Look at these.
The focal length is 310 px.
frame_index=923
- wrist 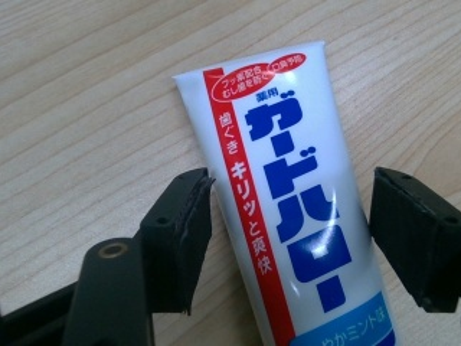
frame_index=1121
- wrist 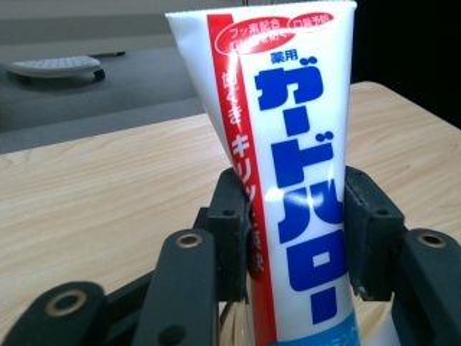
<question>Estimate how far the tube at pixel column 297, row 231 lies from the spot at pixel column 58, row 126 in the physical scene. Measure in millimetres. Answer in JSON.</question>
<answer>{"result_mm": 1423}</answer>
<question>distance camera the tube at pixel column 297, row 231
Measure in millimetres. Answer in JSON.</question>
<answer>{"result_mm": 84}</answer>
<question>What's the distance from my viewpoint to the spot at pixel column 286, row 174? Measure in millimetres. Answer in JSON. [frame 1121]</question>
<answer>{"result_mm": 84}</answer>
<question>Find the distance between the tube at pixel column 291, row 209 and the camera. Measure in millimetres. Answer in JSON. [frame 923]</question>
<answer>{"result_mm": 96}</answer>
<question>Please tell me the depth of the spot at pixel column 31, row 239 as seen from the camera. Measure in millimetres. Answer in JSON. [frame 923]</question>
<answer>{"result_mm": 123}</answer>
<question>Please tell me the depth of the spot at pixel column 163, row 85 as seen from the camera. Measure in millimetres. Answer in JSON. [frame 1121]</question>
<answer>{"result_mm": 1607}</answer>
